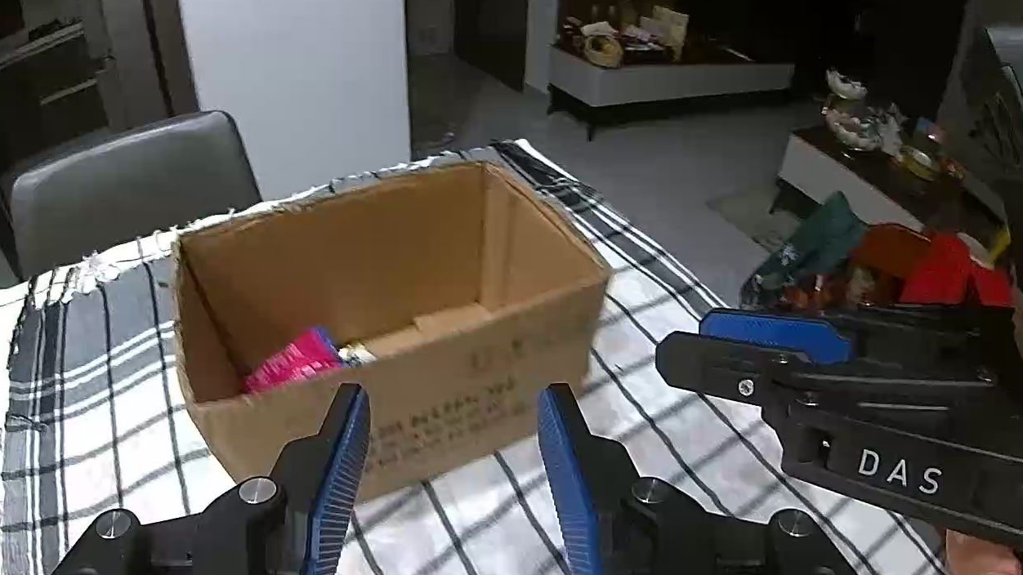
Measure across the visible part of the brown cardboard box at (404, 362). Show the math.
Real size ≈ 20.0 cm
Endpoints: (355, 190), (436, 474)
Size in pixels = √((436 - 355)² + (474 - 190)²) = 295 px
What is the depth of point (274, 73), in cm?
121.7
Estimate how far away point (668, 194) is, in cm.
199.5
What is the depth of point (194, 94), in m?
1.146
